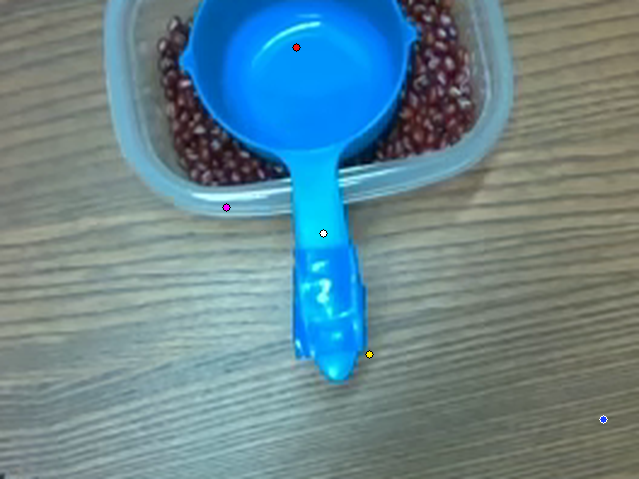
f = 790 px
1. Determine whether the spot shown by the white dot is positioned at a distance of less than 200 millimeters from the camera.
no
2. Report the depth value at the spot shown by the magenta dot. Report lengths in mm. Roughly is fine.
approximately 312 millimeters
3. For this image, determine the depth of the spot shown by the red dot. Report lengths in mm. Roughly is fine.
approximately 359 millimeters
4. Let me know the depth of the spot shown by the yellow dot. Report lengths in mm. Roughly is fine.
approximately 373 millimeters
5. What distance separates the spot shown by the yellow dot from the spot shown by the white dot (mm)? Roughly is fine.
approximately 96 millimeters
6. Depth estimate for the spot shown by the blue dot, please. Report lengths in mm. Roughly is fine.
approximately 367 millimeters
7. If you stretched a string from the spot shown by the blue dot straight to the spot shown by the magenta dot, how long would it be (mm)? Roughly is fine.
approximately 207 millimeters
